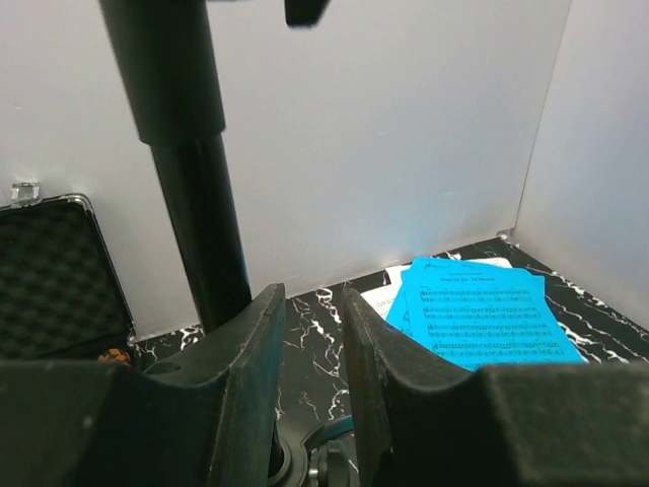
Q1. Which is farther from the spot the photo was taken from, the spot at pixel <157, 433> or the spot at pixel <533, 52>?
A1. The spot at pixel <533, 52>, by depth.

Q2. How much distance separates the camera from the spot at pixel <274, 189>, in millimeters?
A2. Its depth is about 567 millimeters.

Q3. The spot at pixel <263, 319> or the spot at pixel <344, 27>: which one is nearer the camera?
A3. Closer: the spot at pixel <263, 319>

